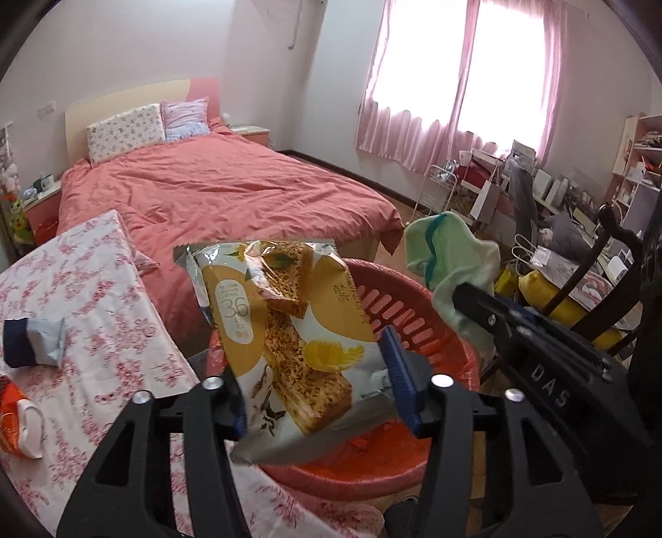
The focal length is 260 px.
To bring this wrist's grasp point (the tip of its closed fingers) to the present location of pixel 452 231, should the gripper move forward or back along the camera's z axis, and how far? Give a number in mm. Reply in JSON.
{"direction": "forward", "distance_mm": 25}

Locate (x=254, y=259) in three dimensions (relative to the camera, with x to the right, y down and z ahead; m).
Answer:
(-0.034, -0.005, 0.111)

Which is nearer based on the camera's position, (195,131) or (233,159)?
(233,159)

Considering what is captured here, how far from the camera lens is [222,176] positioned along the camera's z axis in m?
1.126

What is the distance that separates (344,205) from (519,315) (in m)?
0.978

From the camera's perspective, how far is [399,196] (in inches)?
95.54

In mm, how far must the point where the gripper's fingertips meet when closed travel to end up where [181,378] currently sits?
137

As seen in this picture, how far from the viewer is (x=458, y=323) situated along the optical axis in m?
0.142

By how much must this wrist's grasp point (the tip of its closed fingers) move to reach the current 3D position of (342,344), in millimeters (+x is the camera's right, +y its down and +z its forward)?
(5, -5, -29)

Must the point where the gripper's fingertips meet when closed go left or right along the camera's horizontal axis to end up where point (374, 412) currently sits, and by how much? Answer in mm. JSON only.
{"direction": "right", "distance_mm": 18}

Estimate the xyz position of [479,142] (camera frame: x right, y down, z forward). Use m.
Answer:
(1.225, -1.040, 1.637)

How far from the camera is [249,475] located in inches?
4.90

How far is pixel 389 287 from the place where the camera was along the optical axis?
1.101 feet

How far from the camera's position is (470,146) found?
169.6 cm

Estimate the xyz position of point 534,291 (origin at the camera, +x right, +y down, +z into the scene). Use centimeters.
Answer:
(69.8, 7.3, 66.4)

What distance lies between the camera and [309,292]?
0.373 ft

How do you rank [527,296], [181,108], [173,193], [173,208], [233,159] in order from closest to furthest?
[527,296] → [173,208] → [173,193] → [233,159] → [181,108]

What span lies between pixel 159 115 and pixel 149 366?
7.259 feet

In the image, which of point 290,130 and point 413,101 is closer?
point 413,101

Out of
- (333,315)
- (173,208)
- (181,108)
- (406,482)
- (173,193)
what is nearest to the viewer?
(333,315)

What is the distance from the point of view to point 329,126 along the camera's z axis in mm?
2572

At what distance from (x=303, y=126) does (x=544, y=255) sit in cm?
290.3

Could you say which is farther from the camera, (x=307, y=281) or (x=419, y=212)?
(x=419, y=212)

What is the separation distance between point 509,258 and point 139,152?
2787 millimetres

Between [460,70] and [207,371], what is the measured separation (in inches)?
94.22

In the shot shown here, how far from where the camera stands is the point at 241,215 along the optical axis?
2.689 ft

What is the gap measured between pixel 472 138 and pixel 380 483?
2.265 meters
